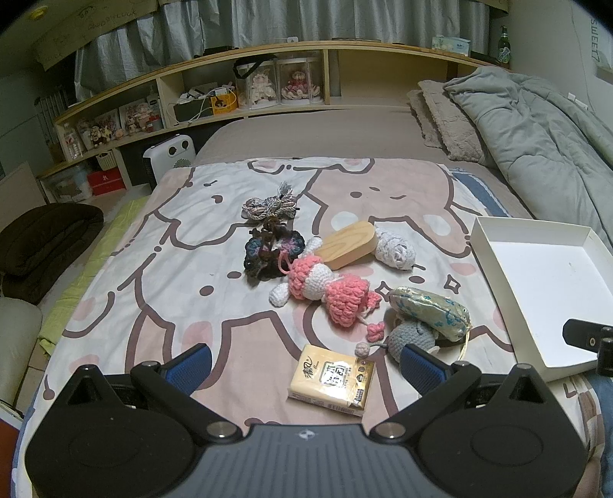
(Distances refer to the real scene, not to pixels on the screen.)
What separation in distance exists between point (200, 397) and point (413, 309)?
0.763 ft

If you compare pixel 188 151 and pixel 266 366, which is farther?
pixel 188 151

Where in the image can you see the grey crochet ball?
[412,338]

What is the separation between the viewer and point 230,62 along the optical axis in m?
1.02

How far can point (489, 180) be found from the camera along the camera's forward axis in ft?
2.08

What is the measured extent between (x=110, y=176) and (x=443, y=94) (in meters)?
1.56

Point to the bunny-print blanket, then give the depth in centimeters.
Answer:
(172, 268), 40.2 centimeters

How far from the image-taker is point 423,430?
0.06m

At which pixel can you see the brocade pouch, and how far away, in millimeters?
(430, 312), 260 millimeters

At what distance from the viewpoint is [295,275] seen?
0.33 meters

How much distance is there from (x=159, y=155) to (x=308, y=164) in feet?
2.27

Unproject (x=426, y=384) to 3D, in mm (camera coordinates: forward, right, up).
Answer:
(106, 51, -44)

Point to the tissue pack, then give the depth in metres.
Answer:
(332, 379), 0.253 metres

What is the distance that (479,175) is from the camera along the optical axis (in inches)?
25.92

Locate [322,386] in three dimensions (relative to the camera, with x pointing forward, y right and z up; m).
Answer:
(0.249, 0.015, -0.098)

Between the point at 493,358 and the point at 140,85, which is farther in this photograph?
the point at 140,85

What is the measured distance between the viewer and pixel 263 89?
1.02 meters

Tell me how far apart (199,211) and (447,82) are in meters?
0.86

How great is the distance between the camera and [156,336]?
0.31m

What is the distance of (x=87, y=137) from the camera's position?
1066mm

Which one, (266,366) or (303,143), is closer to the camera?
(266,366)
